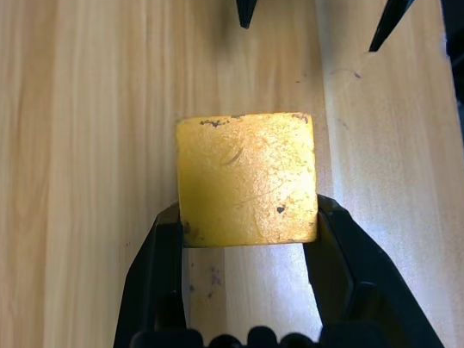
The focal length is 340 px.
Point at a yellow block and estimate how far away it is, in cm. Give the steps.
Pixel: (246, 165)
Edges: (178, 183), (315, 176)
Span in the image = √((315 − 178)² + (183 − 176)²) = 137 px
True span ≈ 4.4 cm
Depth = focal length × true span ÷ span in the image = 340 × 4.4 ÷ 137 = 10.9 cm
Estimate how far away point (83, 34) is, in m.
0.282
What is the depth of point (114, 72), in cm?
27.9
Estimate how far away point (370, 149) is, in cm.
24.7
